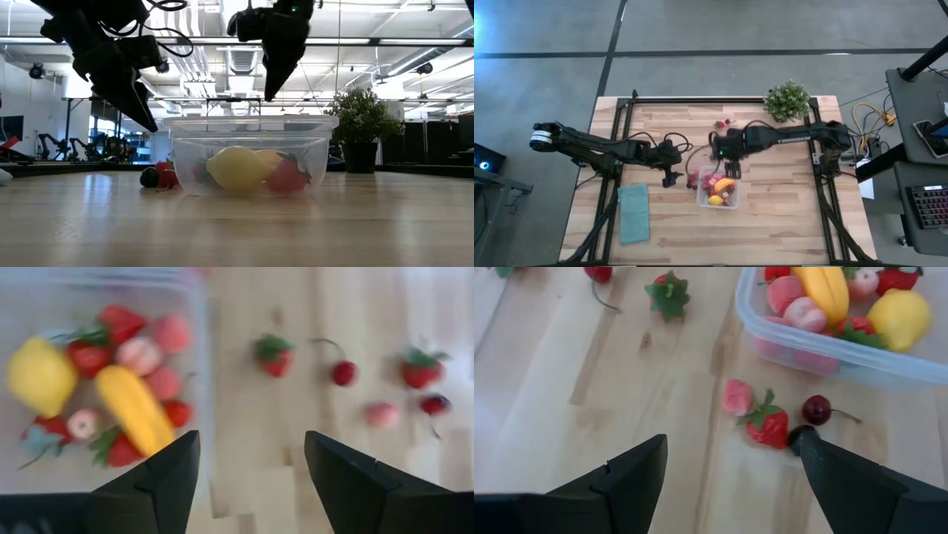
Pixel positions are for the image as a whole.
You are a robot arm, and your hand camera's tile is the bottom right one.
So how much further back is the tub wall located at column 830, row 345 than pixel column 898, row 484, then? (Unit: centimetres) No need to be exact. Just the number.
8
How much distance separates the camera from the cherry located at column 816, row 409? (Unit: centimetres) No need to be exact. Just the number.
18
What's the distance to pixel column 565, row 429 from the camera position? (Unit: centimetres) No need to be exact. Just the number.
19
Let me know whether the strawberry located at column 768, row 427 is farther from the camera than 10 centimeters.
yes
